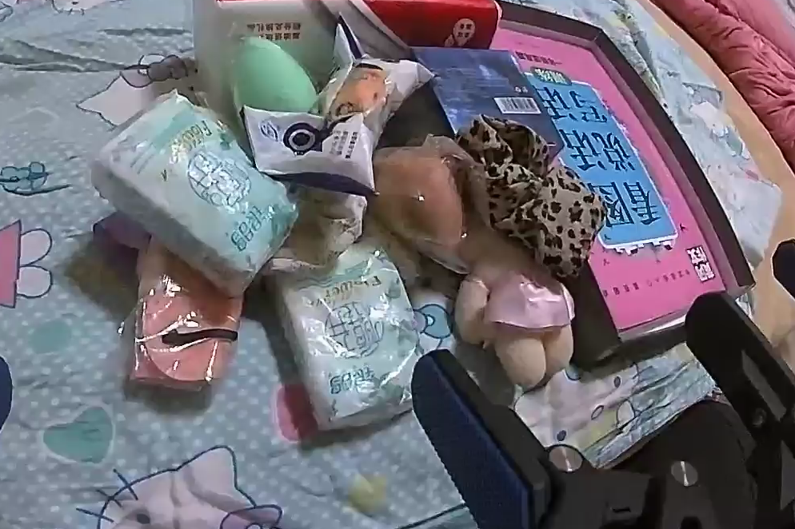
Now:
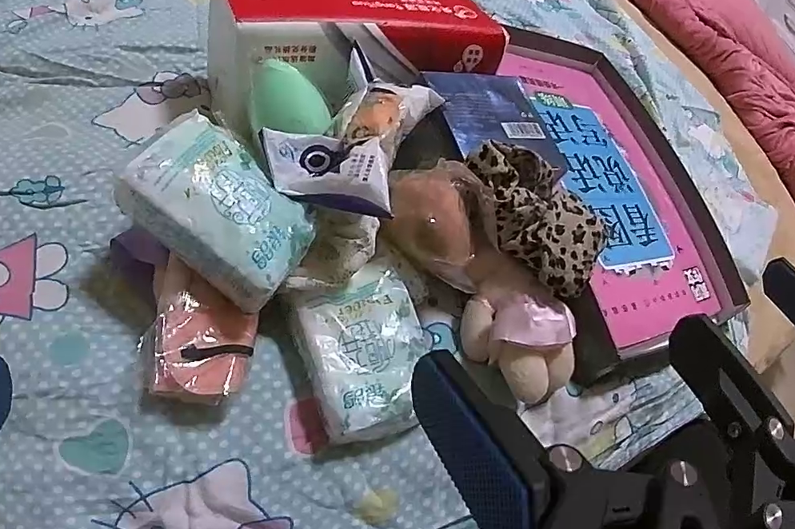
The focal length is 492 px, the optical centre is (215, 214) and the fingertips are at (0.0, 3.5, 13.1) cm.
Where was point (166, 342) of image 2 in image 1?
[146, 327]
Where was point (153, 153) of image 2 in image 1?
[129, 135]
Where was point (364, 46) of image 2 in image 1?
[350, 22]
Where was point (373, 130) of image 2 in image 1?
[357, 106]
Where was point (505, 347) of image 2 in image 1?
[500, 329]
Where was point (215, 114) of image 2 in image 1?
[198, 95]
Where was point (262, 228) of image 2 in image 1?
[242, 208]
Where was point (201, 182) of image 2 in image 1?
[177, 163]
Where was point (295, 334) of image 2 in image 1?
[281, 317]
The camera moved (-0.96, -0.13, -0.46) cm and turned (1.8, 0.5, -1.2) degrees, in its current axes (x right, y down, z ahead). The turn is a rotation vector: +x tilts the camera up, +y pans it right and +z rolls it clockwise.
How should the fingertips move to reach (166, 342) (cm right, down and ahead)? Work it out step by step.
In image 1: (146, 327)
Lens distortion: small
Without the rotation = (146, 327) rotated by (-1.8, -0.5, 1.2) degrees = (139, 342)
Disparity in x = 139 - 166 = -27 px
Pixels from centre = 139 - 215 = -76 px
Depth = (focal length * move right - pixels from centre * move ahead) / disparity = (492 * (-0.96) - (-76) * (-0.46)) / (-27) = (-472.32 - 34.96) / (-27) = -507.28 / (-27) = 18.8 cm
Right of the camera = (x - centre x) * depth / focal length = (166 - 215) * 18.8 / 492 = -1.9 cm
Down from the camera = (y - centre y) * depth / focal length = (342 - 214) * 18.8 / 492 = 4.9 cm
Offset = (right, down, depth) - fingertips = (-1.9, 4.9, 18.8) - (0.0, 3.5, 13.1) = (-1.9, 1.4, 5.7) cm
Is that point where the fingertips would close? no
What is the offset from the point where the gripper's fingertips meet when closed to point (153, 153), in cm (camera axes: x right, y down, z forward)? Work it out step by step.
In image 1: (129, 135)
Lens distortion: small
Without the rotation = (129, 135) rotated by (-1.8, -0.5, 1.2) degrees = (126, 149)
Disparity in x = 126 - 153 = -27 px
Pixels from centre = 126 - 215 = -89 px
Depth = (focal length * move right - pixels from centre * move ahead) / disparity = (492 * (-0.96) - (-89) * (-0.46)) / (-27) = (-472.32 - 40.94) / (-27) = -513.26 / (-27) = 19.0 cm
Right of the camera = (x - centre x) * depth / focal length = (153 - 215) * 19.0 / 492 = -2.4 cm
Down from the camera = (y - centre y) * depth / focal length = (153 - 214) * 19.0 / 492 = -2.4 cm
Offset = (right, down, depth) - fingertips = (-2.4, -2.4, 19.0) - (0.0, 3.5, 13.1) = (-2.4, -5.9, 5.9) cm
Is that point where the fingertips would close? no
